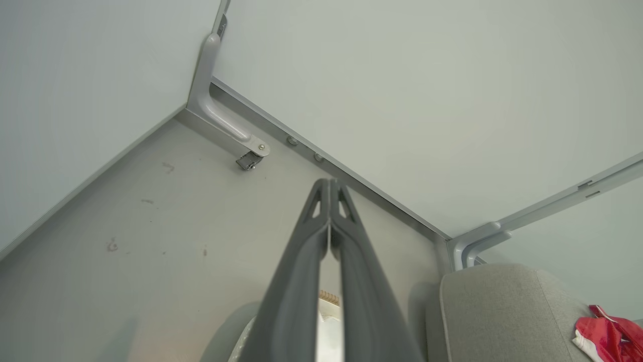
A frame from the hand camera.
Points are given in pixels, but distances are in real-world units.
how far away is the spot at pixel (x=197, y=281) from the spot at pixel (x=249, y=92)
No need to be exact.
approx. 45 cm
Of the two, the spot at pixel (x=254, y=249) and the spot at pixel (x=249, y=92), which one is farther back?
the spot at pixel (x=249, y=92)
distance camera the spot at pixel (x=208, y=182)
No need to be exact.
approx. 55 cm
Estimate the camera's range to the spot at pixel (x=197, y=281). No need to be exact.
approx. 43 cm
What distance separates the spot at pixel (x=540, y=99) from the camera? No need to be exact.
approx. 51 cm
Based on this photo, what's the distance between the spot at pixel (x=540, y=99) and the spot at pixel (x=208, y=182)? No need to be exact.
approx. 75 cm
the depth at the spot at pixel (x=593, y=168)? No need to be exact.
approx. 59 cm
